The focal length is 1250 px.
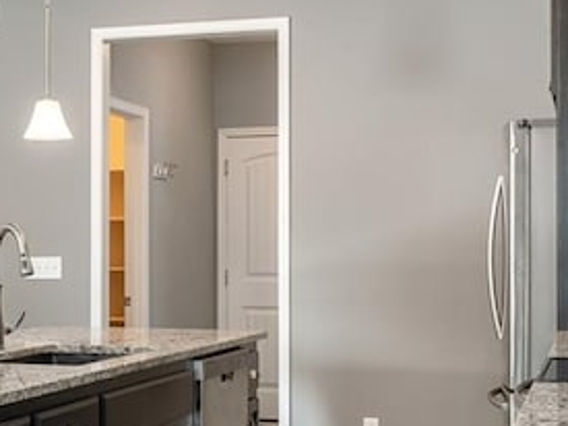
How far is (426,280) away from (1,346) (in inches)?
103

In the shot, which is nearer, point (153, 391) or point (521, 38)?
point (153, 391)

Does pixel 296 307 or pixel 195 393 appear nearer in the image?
pixel 195 393

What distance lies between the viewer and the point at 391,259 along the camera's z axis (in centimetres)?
598

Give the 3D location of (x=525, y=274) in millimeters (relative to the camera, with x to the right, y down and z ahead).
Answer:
(1004, 257, 5339)

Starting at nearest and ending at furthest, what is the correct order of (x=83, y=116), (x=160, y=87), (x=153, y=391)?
(x=153, y=391), (x=83, y=116), (x=160, y=87)

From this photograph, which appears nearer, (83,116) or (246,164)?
(83,116)

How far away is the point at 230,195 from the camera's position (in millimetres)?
8913

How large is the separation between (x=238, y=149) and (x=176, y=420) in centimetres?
515

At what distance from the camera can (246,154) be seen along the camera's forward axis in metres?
8.89

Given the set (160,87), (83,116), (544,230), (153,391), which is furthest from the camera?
(160,87)

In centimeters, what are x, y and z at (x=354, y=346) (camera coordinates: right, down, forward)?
(33, 64, 601)

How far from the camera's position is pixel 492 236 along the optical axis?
550 cm

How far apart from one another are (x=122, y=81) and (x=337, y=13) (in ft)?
5.40

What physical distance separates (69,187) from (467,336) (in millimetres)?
2117

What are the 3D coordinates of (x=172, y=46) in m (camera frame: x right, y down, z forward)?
(-0.72, -1.07, 8.02)

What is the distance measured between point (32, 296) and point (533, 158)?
2625 millimetres

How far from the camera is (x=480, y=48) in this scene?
5925 millimetres

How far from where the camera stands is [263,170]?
29.0ft

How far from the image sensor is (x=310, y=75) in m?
6.11

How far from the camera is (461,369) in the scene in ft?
19.3

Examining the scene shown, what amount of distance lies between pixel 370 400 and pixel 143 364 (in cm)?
259

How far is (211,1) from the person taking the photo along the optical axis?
6209 millimetres
